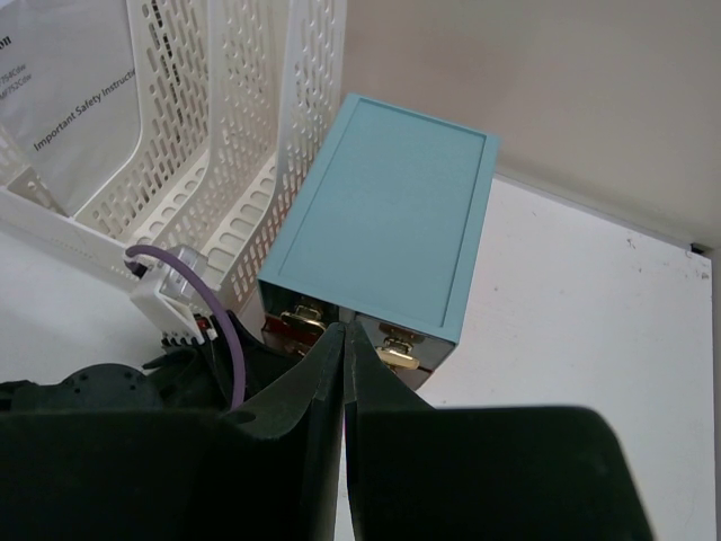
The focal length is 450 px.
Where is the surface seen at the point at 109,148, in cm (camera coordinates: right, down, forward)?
(-24.6, -12.2, 42.9)

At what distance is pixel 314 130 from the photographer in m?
0.474

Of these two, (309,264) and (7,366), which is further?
(7,366)

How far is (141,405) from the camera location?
25.0 cm

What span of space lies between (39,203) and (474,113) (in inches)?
20.23

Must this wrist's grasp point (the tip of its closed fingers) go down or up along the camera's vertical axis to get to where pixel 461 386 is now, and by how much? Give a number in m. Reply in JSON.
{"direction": "down", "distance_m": 0.099}

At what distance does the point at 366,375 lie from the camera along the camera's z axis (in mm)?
96

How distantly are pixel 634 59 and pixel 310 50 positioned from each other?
1.073 feet

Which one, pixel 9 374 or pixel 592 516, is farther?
pixel 9 374

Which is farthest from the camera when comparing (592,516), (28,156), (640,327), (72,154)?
(640,327)

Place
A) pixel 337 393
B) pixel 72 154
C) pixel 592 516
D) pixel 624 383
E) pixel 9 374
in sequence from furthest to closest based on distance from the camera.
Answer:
pixel 624 383 > pixel 9 374 > pixel 72 154 > pixel 337 393 > pixel 592 516

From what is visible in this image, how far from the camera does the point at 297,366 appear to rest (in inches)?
4.12

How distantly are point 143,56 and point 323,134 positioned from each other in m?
0.192

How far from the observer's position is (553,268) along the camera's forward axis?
1.801 ft

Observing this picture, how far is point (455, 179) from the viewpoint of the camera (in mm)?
414

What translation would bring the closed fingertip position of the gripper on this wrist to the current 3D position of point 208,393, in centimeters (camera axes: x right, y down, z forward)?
(-10.9, 7.0, 18.2)

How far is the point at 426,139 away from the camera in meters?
0.435

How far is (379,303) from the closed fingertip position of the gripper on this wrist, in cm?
19.7

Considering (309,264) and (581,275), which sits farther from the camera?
(581,275)

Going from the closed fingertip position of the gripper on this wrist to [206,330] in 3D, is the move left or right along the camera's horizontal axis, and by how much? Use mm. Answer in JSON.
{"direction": "left", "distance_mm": 111}

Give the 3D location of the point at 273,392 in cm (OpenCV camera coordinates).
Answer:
(-1.8, 2.4, 8.9)

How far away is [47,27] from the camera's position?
0.326 metres

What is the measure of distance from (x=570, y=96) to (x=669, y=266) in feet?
0.849

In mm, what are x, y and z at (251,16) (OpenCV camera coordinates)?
(-108, -251, 430)

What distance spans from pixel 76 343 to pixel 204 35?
1.180ft

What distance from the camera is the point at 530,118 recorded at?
1.782 ft

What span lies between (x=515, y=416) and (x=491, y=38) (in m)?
0.537
